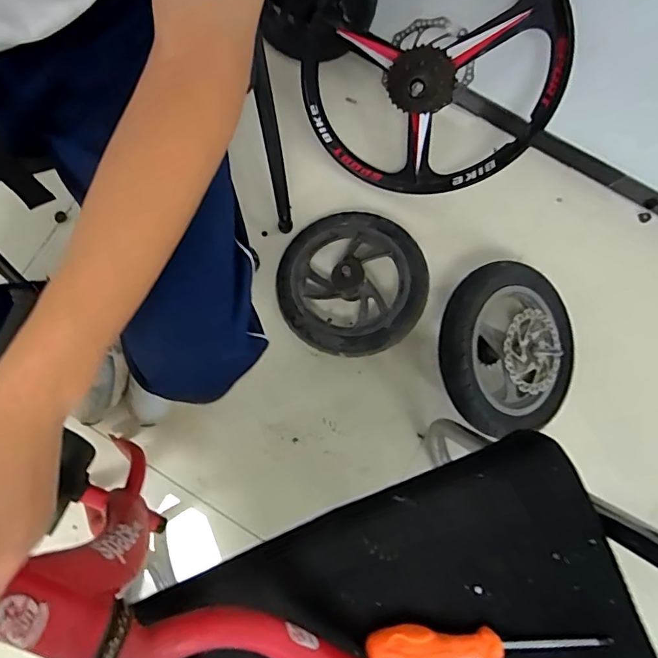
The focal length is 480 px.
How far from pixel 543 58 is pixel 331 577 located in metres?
0.886

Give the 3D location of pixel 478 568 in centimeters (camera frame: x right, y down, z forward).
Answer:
(12.0, 20.0, 44.4)

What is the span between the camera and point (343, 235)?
913 mm

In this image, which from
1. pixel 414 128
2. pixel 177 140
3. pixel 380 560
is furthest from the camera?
pixel 414 128

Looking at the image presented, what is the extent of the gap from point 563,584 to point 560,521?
2.04 inches

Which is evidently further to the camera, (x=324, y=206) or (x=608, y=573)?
(x=324, y=206)

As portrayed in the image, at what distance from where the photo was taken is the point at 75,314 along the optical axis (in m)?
0.254

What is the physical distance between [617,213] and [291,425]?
78.7 centimetres

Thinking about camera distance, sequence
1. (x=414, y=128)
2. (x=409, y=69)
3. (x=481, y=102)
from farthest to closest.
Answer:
(x=481, y=102), (x=414, y=128), (x=409, y=69)

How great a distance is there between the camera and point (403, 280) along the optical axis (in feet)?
2.833

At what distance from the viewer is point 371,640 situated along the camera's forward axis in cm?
40.8

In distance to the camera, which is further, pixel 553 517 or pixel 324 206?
pixel 324 206

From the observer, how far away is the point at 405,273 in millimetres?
864

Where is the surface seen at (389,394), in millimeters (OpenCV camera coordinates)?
(105, 120, 932)

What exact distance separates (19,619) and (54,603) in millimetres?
21

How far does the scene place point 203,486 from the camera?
83.7 cm

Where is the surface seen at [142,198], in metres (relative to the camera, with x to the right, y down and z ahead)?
(-0.113, -0.078, 0.267)

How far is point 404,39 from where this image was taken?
2.753ft

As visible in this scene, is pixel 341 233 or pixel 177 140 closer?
pixel 177 140

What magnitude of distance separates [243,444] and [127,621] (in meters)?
0.537

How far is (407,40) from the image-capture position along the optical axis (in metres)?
0.852

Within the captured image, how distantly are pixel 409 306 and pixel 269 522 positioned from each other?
1.461ft

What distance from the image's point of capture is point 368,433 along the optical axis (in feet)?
2.971
